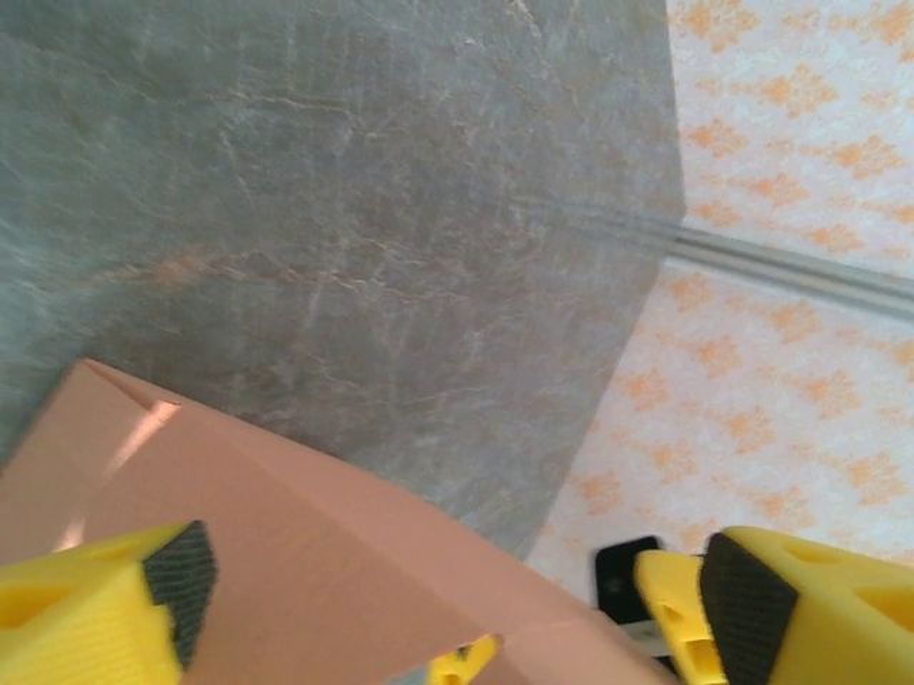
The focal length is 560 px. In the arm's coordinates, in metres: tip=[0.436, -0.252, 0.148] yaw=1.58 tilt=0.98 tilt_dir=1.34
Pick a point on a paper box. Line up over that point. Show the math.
Paper box: pixel (350, 584)
Where the gripper would land: (67, 313)
Error right in the image ~ -0.008 m (measured in the arm's xy plane; from this camera angle, the point appears right of the landing spot)
Error up in the image ~ -0.018 m
Image right, in the arm's axes = (cos(yaw), sin(yaw)) = (cos(1.58), sin(1.58)) = (-0.009, 1.000)
Image up, in the arm's axes = (-sin(yaw), cos(yaw)) = (-1.000, -0.009)
Move = error right * image right + error up * image up = -0.008 * (-0.009, 1.000) + (-0.018) * (-1.000, -0.009) = (0.018, -0.008) m
Target = tip + move = (0.436, -0.252) + (0.018, -0.008) = (0.454, -0.260) m
Distance to move = sqrt(0.018**2 + (-0.008)**2) = 0.01970 m
Lined up before moving (within 0.02 m)? 0.01970 < 0.02, so yes
